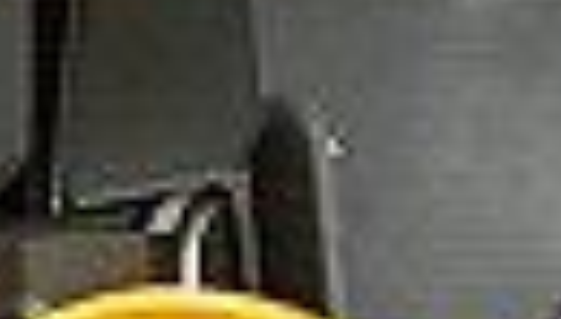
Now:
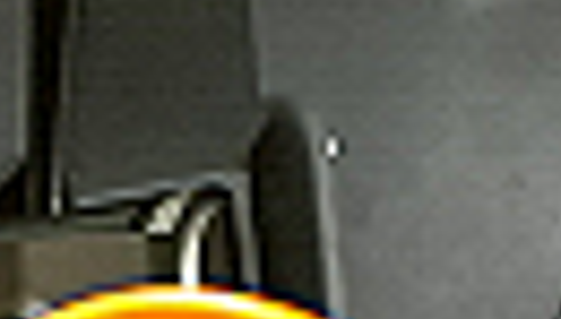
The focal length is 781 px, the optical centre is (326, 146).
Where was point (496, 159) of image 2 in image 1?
[496, 159]
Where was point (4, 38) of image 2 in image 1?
[5, 39]
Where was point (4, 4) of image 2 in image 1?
[5, 4]
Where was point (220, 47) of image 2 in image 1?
[220, 47]
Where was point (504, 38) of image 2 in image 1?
[505, 38]
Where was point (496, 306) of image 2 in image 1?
[496, 306]
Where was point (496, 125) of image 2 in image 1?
[496, 124]
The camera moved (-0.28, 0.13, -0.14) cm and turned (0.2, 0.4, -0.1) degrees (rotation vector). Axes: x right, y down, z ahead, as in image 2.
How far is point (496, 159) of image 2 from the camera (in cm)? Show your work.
In image 1: (496, 159)
Lens distortion: small
Corrected for the turn = (496, 159) rotated by (-0.2, -0.4, 0.1) degrees = (490, 162)
Shift in x = 490 - 496 = -6 px, too small to triangulate
Estimated depth ≈ 43.2 cm
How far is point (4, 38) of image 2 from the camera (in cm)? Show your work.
In image 1: (5, 39)
Lens distortion: small
Corrected for the turn = (5, 39) rotated by (-0.2, -0.4, 0.1) degrees = (-1, 41)
Shift in x = -1 - 4 = -5 px, too small to triangulate
Estimated depth ≈ 60.6 cm
